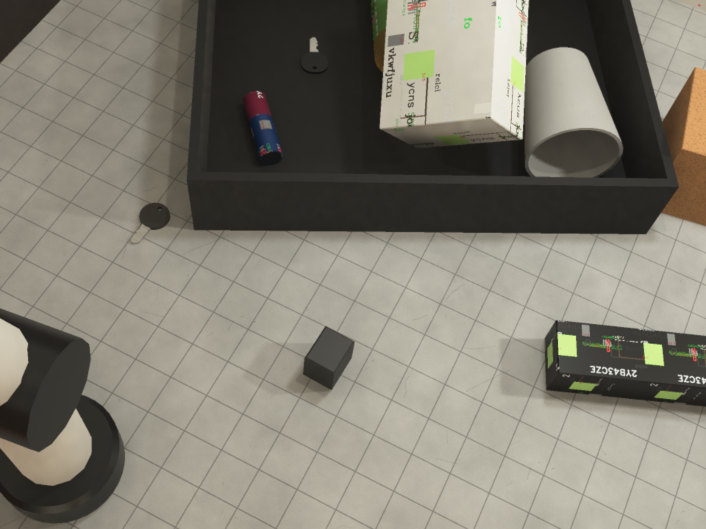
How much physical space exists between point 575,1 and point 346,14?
0.244m

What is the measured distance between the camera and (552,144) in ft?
2.709

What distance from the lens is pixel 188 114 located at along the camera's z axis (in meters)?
0.825

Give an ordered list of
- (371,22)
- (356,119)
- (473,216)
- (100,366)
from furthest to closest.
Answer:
(371,22) → (356,119) → (473,216) → (100,366)

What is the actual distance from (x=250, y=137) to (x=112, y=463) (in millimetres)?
327

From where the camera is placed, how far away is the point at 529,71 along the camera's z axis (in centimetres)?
81.0

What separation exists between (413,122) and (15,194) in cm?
34.7

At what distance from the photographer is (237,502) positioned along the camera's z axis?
0.653 m

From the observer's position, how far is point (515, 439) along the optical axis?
0.693 metres

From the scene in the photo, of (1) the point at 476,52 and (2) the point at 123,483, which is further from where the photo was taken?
(1) the point at 476,52

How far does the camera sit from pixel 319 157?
0.808m

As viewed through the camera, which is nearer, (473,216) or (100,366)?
(100,366)

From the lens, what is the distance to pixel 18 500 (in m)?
0.608

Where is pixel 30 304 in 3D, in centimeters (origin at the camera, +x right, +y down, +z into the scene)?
(-26.0, 3.2, 71.8)

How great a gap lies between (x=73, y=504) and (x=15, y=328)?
0.605ft

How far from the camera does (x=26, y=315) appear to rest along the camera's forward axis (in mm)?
713

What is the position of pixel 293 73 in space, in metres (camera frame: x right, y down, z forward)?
(-0.058, -0.184, 0.855)
